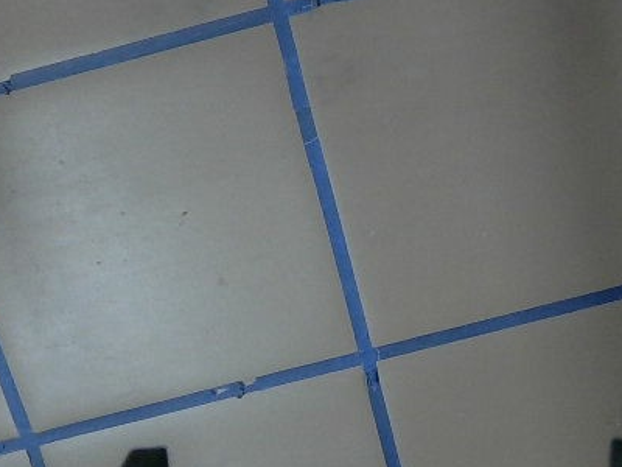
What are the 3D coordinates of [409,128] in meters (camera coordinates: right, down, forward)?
(0.064, -0.068, 0.467)

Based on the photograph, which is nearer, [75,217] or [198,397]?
[75,217]

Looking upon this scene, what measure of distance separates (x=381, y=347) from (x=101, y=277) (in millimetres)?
197

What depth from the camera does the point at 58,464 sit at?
529 mm

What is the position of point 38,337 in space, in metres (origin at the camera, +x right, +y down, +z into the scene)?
(-0.187, 0.071, 0.505)

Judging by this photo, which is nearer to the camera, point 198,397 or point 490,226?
point 490,226

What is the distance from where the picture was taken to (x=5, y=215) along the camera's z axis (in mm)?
484

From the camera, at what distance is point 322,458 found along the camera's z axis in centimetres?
52.7

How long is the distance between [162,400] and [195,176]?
0.16 meters

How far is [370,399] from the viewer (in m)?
0.52

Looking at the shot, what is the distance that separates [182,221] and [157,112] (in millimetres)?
73

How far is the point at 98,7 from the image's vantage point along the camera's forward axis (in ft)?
1.48

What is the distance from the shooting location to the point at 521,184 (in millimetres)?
476

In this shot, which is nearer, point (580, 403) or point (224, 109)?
point (224, 109)

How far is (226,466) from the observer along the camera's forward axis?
0.53 metres

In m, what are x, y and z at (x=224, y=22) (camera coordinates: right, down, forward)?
(-0.054, -0.133, 0.452)

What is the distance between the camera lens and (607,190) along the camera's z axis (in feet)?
1.56

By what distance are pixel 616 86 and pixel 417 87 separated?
129mm

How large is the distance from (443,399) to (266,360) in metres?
0.13

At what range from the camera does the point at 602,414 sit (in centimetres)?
51.8

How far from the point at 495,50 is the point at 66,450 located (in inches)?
15.91
